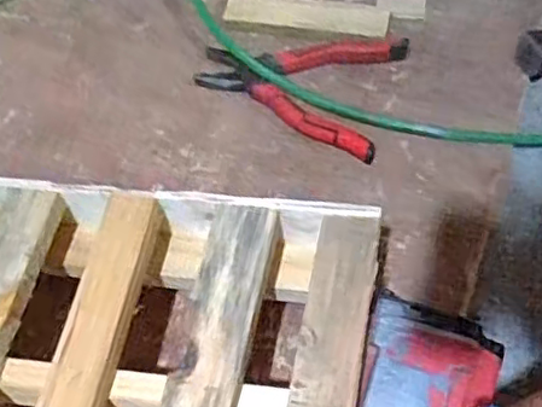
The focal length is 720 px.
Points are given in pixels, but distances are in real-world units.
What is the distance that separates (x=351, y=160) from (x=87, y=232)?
0.223 meters

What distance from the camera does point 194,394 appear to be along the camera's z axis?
41.8 cm

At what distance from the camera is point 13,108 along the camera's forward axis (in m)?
0.704

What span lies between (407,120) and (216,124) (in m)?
0.170

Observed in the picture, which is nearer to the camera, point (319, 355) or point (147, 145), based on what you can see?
point (319, 355)

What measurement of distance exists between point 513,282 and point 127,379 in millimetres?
298

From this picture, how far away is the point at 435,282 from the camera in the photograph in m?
0.552

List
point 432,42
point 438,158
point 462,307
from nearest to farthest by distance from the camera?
1. point 462,307
2. point 438,158
3. point 432,42

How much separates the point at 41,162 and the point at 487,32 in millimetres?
431

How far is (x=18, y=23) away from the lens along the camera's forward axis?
2.512 feet

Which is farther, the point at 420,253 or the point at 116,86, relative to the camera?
the point at 116,86

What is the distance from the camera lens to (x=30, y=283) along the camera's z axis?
0.495 metres

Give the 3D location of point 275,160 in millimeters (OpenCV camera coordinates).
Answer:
(5, -37, 630)

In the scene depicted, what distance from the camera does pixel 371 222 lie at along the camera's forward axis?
464 mm

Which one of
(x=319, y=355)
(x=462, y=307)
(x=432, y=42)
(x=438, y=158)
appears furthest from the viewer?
(x=432, y=42)

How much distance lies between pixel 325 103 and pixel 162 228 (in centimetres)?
20.2

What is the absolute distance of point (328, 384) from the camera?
15.81 inches

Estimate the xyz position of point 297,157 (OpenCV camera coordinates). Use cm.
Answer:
(2.4, -3.9, 62.5)

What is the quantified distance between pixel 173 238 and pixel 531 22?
0.416 m

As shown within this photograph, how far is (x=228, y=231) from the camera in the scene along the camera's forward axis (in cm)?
47.6

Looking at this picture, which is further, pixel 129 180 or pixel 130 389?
pixel 129 180

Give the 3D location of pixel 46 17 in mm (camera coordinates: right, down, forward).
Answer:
(-227, -187, 768)

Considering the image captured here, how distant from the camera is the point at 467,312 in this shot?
21.17 inches
